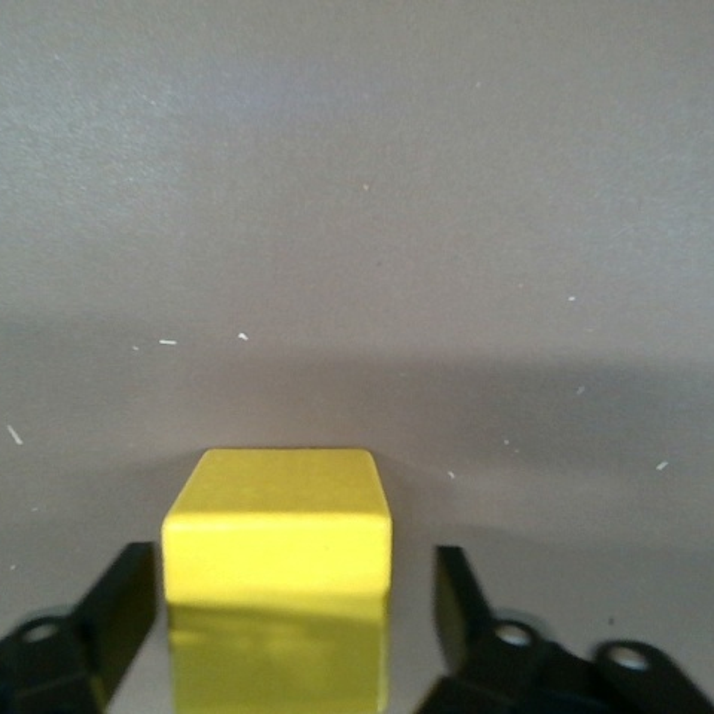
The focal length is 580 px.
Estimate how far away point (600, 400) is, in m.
0.172
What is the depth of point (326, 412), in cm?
17.1
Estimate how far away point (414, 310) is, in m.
0.167
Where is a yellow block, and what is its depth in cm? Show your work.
Pixel: (277, 534)
Endpoints: (164, 581), (388, 581)
Span in pixels = 388 − 164 = 224 px
Actual span ≈ 4.8 cm
Depth = focal length × actual span ÷ span in pixels = 580 × 4.8 ÷ 224 = 12.4 cm
